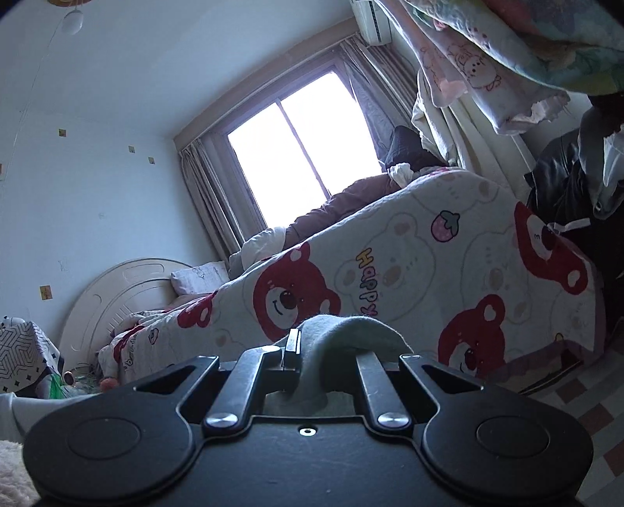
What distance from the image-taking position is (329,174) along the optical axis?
2511 mm

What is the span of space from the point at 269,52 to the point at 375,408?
3.009 meters

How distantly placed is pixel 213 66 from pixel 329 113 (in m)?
1.175

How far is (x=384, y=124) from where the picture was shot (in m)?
2.173

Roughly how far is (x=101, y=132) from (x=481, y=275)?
2.750m

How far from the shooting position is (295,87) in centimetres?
245.9

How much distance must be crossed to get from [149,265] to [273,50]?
7.353 feet

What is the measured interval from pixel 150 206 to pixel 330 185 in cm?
159.4

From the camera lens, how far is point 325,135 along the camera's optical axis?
246.6 cm

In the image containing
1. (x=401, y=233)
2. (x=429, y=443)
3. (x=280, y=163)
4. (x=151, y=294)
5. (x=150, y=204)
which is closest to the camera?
(x=429, y=443)

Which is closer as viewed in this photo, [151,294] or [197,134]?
[151,294]

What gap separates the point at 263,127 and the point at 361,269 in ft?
8.250

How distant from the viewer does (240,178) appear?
9.163 ft

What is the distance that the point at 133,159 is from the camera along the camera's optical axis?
2132 millimetres

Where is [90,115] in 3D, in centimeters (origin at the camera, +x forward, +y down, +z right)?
(163.7, -127.2, -179.3)

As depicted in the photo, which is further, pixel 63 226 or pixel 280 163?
pixel 280 163

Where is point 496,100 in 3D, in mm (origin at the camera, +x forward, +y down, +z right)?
(426, -349, 393)

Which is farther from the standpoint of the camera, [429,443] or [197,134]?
[197,134]

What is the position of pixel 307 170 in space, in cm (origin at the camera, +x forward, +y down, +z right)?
(257.6, -91.0, 1.2)

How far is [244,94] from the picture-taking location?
2.490m

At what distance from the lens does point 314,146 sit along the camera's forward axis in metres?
2.520

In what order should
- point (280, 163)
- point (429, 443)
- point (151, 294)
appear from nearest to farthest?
point (429, 443)
point (151, 294)
point (280, 163)

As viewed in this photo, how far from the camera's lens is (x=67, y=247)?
1315mm
